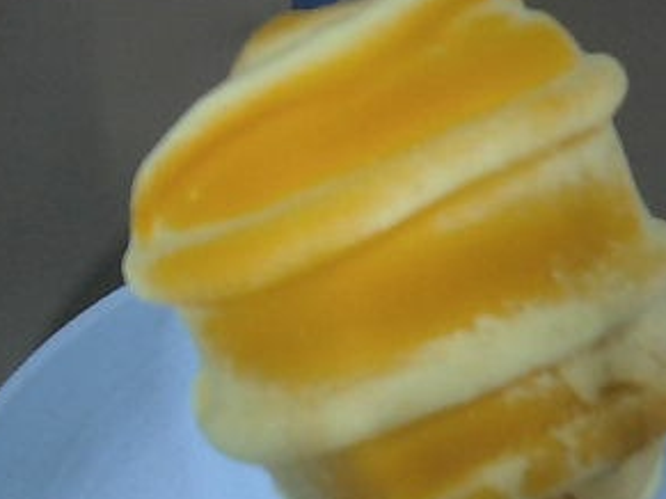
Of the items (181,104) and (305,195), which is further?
(181,104)

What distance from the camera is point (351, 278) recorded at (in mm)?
122

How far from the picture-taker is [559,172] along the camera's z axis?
0.403 feet

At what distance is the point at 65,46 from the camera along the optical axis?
23.8cm

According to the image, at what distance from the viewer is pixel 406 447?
0.403 ft

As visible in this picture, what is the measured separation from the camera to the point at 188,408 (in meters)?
0.242

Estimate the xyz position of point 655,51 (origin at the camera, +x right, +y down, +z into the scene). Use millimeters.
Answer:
(74, -46, 237)

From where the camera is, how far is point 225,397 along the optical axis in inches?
5.11

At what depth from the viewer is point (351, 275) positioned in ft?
0.400

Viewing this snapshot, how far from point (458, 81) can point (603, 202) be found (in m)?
0.023

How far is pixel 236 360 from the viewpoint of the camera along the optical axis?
12.8 centimetres

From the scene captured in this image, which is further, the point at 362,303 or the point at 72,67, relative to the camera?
the point at 72,67

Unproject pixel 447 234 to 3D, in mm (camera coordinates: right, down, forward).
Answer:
(13, -2, 121)

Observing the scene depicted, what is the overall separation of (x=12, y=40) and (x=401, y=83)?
0.461 feet

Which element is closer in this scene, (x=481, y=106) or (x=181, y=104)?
(x=481, y=106)

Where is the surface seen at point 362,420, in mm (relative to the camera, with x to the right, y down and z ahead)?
(3, 20, 122)

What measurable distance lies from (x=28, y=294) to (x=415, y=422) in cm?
14.7

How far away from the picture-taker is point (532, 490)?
4.81 inches

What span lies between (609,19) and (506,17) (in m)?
0.120
